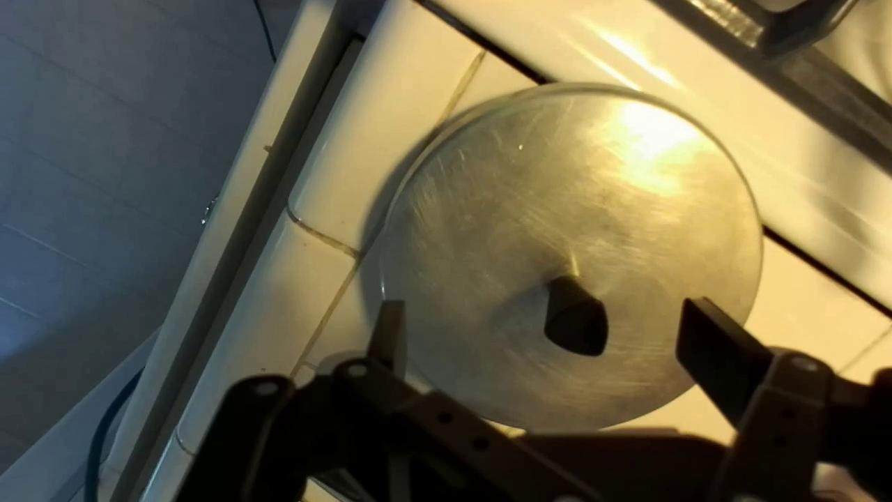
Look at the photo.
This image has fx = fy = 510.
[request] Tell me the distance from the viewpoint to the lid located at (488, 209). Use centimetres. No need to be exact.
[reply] Around 20 centimetres
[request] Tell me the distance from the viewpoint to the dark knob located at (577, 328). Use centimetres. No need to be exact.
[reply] Around 17 centimetres
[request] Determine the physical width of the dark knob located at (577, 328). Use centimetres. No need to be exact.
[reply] Around 2 centimetres
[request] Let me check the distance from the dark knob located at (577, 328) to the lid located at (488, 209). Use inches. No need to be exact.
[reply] Around 2 inches
